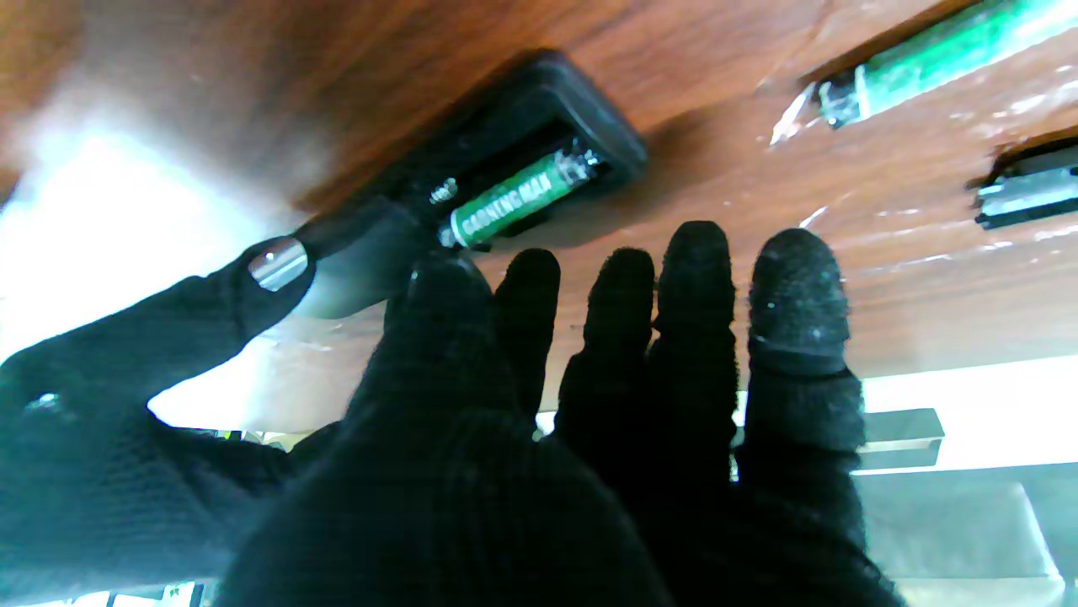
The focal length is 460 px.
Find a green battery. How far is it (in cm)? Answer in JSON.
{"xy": [563, 169], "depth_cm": 10.9}
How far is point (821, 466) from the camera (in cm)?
9.4
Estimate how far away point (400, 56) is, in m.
0.090
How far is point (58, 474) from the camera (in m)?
0.100
